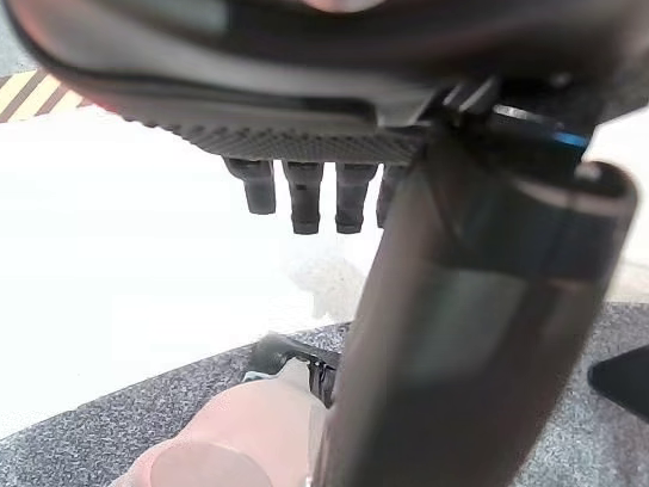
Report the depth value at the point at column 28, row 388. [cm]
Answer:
44.8 cm
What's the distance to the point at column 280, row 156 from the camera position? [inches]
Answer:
3.8 in
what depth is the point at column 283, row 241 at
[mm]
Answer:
519 mm
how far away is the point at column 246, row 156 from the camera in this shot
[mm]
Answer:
102 mm
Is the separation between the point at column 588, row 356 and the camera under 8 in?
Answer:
no
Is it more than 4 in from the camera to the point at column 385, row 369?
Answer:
no
